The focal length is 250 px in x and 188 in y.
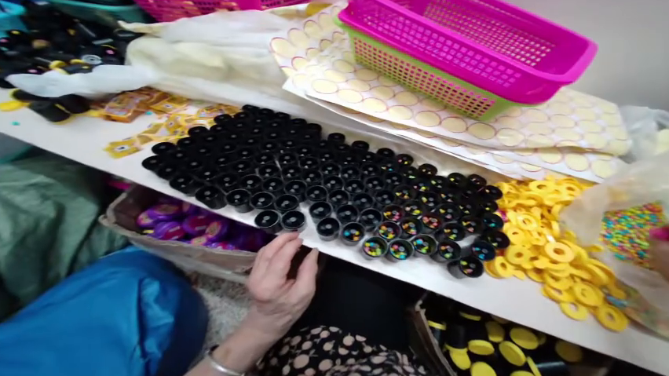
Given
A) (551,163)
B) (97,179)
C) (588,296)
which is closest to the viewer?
(588,296)

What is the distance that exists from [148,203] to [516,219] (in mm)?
671

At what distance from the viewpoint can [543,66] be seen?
358 millimetres

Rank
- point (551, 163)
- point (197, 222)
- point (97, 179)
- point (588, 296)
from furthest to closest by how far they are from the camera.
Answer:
point (97, 179), point (197, 222), point (551, 163), point (588, 296)

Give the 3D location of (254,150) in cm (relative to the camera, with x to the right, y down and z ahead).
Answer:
(-12.3, -7.9, 40.2)

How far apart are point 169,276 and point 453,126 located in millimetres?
722

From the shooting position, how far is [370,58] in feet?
1.207

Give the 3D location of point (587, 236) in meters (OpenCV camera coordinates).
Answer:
(0.333, 0.085, 0.307)

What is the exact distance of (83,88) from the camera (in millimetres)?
441

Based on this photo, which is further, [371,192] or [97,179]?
[97,179]

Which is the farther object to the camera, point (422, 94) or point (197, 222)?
point (197, 222)

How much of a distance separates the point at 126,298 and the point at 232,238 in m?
0.241

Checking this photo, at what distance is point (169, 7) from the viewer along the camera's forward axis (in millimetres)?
456

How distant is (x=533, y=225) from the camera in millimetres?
337

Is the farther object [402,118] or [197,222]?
[197,222]

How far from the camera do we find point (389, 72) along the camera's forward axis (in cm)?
37.1

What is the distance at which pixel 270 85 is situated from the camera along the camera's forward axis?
0.431 m

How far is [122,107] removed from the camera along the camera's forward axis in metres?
0.470

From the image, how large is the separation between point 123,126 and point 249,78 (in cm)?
24.8

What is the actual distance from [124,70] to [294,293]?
53.0 centimetres

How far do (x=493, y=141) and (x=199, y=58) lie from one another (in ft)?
1.772

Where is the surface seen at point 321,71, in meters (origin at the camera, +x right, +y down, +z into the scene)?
(-0.022, -0.250, 0.374)

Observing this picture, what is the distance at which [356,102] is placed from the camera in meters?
0.366
